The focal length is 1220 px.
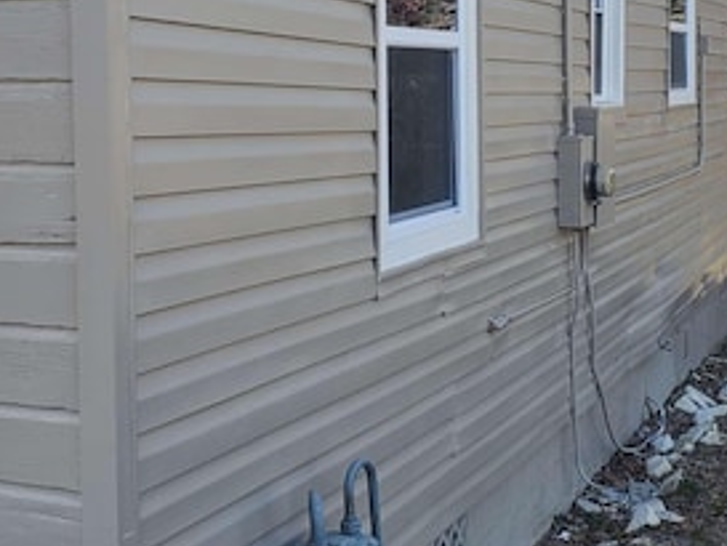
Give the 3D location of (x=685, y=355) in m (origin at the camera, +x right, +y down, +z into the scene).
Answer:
(2.38, 0.60, 9.12)

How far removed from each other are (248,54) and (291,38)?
0.86ft

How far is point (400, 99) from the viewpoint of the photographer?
4523 millimetres

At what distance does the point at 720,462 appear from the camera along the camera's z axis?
282 inches

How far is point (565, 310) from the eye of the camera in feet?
20.6

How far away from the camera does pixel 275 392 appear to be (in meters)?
3.61

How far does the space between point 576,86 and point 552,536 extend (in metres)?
2.29

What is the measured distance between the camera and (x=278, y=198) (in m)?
3.58

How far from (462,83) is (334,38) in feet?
3.75

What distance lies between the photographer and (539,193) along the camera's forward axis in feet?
19.2

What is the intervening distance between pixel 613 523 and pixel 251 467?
10.4 feet

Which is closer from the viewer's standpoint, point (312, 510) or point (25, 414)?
point (25, 414)

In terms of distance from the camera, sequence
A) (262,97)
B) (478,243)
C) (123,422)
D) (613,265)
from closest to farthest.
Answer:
(123,422) → (262,97) → (478,243) → (613,265)

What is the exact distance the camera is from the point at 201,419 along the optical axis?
128 inches

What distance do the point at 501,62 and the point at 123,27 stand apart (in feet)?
9.09

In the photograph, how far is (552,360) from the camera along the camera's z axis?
611cm

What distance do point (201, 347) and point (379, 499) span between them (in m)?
1.15

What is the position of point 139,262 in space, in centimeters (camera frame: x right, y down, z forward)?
(-54, -3, 293)

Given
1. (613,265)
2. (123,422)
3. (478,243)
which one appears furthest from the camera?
(613,265)

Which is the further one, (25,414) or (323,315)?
(323,315)

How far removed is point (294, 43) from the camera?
364cm

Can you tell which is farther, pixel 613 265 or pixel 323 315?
pixel 613 265

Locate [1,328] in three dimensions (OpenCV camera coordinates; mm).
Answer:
(-854, 129, 2898)
